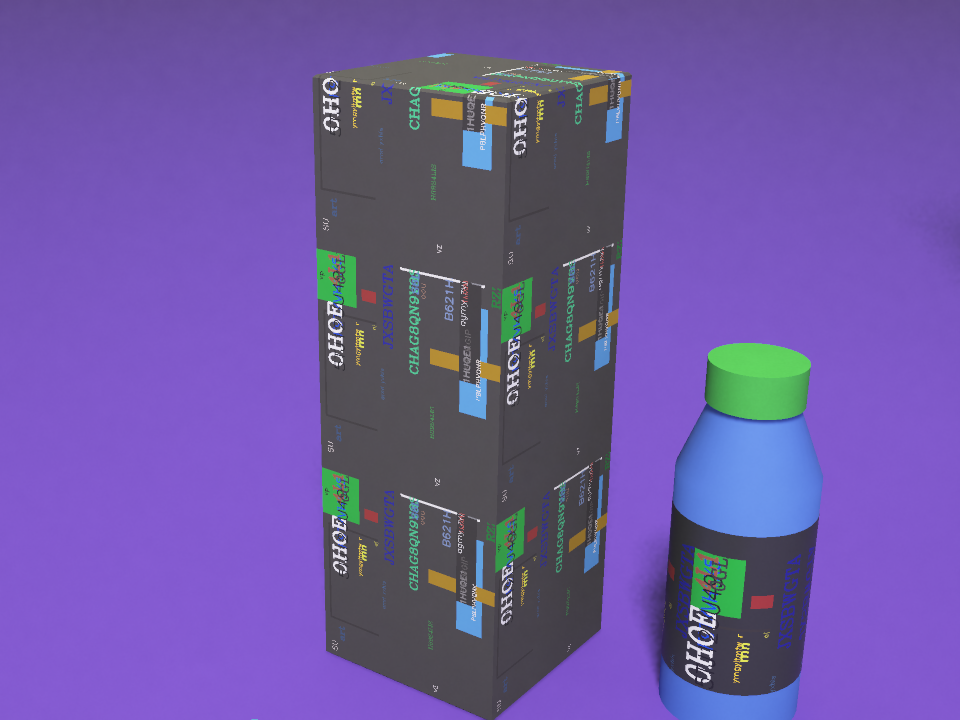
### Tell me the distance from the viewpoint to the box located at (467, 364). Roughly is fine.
0.39 metres

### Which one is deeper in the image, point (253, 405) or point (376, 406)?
point (253, 405)

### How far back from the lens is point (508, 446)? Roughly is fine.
0.40 metres

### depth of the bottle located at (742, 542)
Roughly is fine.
0.40 metres

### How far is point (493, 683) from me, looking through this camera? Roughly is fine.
0.42 metres

